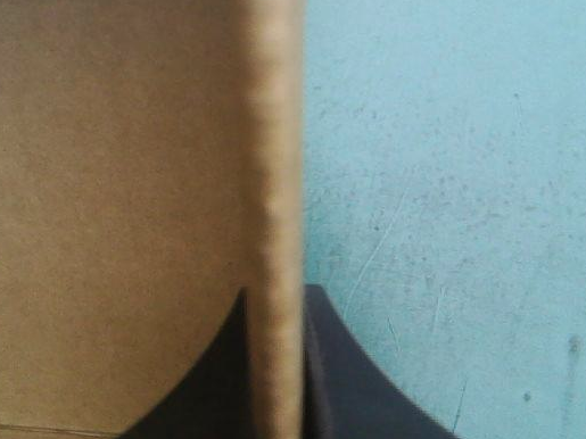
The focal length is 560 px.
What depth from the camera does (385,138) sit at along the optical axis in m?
0.343

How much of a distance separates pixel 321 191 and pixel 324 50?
0.094 metres

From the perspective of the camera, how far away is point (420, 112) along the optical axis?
34.6 centimetres

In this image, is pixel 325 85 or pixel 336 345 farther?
pixel 325 85

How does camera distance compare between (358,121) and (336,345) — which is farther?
(358,121)

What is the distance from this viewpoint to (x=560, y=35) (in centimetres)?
35.3

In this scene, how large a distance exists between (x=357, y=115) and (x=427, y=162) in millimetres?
51

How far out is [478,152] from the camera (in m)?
0.339

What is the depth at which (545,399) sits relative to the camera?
31.1cm

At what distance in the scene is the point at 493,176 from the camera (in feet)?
1.101

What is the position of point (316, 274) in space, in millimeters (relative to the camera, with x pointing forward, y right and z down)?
(327, 14, 32)

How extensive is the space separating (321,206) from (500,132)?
0.116 meters

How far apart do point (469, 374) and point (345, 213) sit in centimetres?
10.9

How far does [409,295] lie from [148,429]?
266 millimetres

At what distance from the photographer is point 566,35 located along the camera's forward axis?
353 millimetres

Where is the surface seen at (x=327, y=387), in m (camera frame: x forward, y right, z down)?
(0.083, 0.005, 0.024)

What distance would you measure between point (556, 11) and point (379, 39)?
113 mm

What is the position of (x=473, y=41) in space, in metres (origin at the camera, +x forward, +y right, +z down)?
(0.354, 0.114, -0.113)

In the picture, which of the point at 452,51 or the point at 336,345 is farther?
the point at 452,51

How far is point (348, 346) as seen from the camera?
0.315 ft

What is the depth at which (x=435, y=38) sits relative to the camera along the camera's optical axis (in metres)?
0.355
